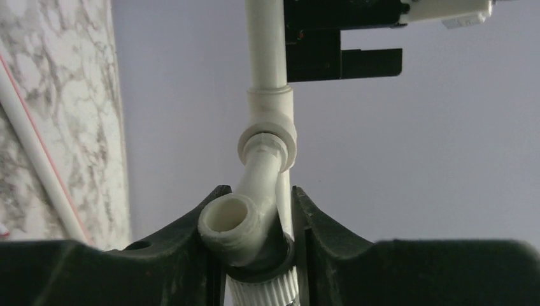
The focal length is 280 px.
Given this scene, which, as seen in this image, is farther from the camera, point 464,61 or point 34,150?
point 464,61

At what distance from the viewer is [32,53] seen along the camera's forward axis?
1.442 feet

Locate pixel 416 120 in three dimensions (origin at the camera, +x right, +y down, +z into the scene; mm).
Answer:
(356, -85, 677)

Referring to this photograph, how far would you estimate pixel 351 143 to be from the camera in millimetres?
685

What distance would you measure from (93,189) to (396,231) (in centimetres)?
70.4

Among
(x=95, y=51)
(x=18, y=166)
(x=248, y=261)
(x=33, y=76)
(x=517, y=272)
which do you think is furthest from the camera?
(x=95, y=51)

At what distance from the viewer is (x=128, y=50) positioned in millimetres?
702

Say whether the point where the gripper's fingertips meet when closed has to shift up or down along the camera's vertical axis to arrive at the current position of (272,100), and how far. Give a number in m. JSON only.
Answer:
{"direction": "up", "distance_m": 0.055}

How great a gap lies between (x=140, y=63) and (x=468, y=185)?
2.893 feet

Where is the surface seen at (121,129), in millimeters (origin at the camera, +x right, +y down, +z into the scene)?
(-378, -65, 694)

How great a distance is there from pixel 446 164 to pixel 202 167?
0.609 metres

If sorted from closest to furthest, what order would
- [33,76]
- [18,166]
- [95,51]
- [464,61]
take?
1. [18,166]
2. [33,76]
3. [95,51]
4. [464,61]

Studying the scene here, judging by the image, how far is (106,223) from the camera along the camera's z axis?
0.603 metres

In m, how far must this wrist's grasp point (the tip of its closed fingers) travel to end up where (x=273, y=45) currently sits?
0.094

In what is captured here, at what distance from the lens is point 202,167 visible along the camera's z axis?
2.314 feet

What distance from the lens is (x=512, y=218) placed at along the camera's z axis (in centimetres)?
68.0

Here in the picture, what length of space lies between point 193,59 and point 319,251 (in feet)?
2.359

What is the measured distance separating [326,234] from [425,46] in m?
0.751

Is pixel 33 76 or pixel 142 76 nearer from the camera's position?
pixel 33 76

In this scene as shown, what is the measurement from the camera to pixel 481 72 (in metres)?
0.668

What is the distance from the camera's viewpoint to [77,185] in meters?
0.521

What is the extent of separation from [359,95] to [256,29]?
1.834ft

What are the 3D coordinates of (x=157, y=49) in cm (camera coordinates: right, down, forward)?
(-29.1, -26.8, 70.0)

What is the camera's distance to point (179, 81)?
2.300 feet

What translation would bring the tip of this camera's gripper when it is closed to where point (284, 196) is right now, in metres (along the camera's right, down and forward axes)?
(0.015, 0.015, 0.075)

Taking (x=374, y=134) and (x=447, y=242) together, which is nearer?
(x=447, y=242)

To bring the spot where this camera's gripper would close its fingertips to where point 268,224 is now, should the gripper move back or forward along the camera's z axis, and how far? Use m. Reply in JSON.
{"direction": "back", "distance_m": 0.045}
